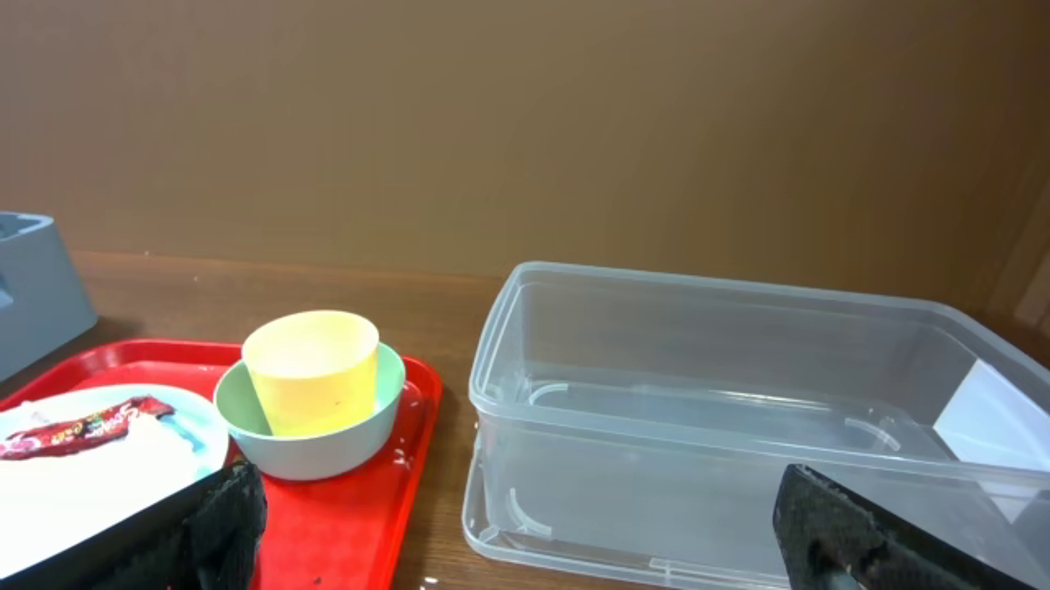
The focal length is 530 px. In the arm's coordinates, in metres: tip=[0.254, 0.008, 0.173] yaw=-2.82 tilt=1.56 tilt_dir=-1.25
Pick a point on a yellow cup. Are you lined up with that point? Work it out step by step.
Yellow cup: at (307, 353)
Where the gripper would land if it went straight down: below the image
Offset right in the image ≈ -0.123 m
Offset up in the image ≈ 0.202 m
Image right, in the arm's axes = (cos(yaw), sin(yaw)) = (cos(-2.82), sin(-2.82)) = (-0.949, -0.316)
Image up, in the arm's axes = (-sin(yaw), cos(yaw)) = (0.316, -0.949)
Move = offset right × image right + offset up × image up = -0.123 × (-0.949, -0.316) + 0.202 × (0.316, -0.949) = (0.181, -0.153) m
New position = tip + move = (0.254, 0.008) + (0.181, -0.153) = (0.435, -0.145) m
Length of the move = √(0.181² + (-0.153)²) = 0.237 m
Lined up (within 0.02 m)? 0.237 ≥ 0.02, so no
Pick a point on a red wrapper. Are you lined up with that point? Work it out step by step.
Red wrapper: at (59, 440)
Where the gripper would land if it went straight down: below the image
Offset right in the image ≈ -0.269 m
Offset up in the image ≈ 0.175 m
Image right, in the arm's axes = (cos(yaw), sin(yaw)) = (cos(-2.82), sin(-2.82)) = (-0.949, -0.316)
Image up, in the arm's axes = (-sin(yaw), cos(yaw)) = (0.316, -0.949)
Move = offset right × image right + offset up × image up = -0.269 × (-0.949, -0.316) + 0.175 × (0.316, -0.949) = (0.311, -0.081) m
New position = tip + move = (0.254, 0.008) + (0.311, -0.081) = (0.565, -0.073) m
Length of the move = √(0.311² + (-0.081)²) = 0.321 m
Lined up (within 0.02 m)? 0.321 ≥ 0.02, so no
